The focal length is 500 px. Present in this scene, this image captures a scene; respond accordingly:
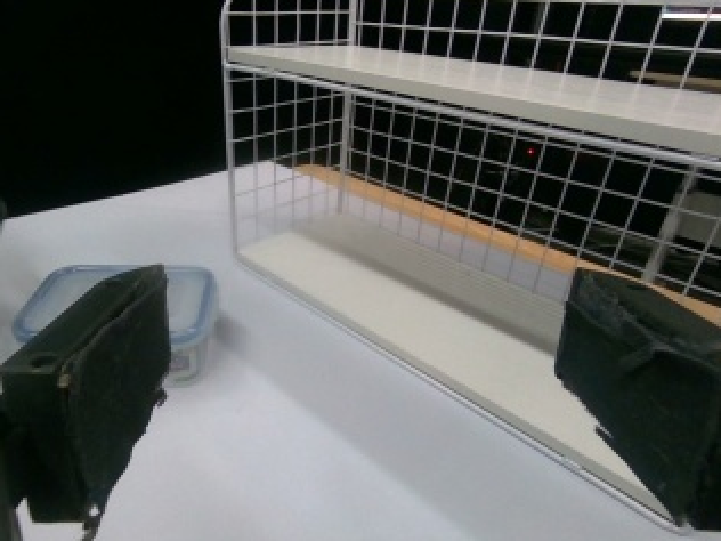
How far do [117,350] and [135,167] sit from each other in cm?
129.3

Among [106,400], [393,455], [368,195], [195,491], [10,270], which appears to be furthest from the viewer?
[368,195]

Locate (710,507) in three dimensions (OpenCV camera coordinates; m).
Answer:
(0.046, 0.032, 0.070)

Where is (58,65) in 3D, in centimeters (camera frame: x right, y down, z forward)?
(-65.0, -44.3, 100.6)

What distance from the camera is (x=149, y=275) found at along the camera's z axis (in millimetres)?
84

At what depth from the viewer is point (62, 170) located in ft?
3.571

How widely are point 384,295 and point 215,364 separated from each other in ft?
0.514

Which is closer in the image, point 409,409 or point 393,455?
point 393,455

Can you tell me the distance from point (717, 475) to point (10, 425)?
0.091 meters

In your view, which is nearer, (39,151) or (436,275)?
(436,275)

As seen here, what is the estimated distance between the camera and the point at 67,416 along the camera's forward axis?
0.193 feet

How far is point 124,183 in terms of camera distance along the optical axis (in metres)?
1.206

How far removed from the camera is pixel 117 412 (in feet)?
0.232

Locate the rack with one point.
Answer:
(516,170)

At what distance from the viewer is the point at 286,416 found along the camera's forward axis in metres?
0.322

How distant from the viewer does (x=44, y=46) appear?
0.975 m

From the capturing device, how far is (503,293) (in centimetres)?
45.8

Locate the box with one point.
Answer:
(190, 300)

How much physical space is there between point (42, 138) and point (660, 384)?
125.6 centimetres
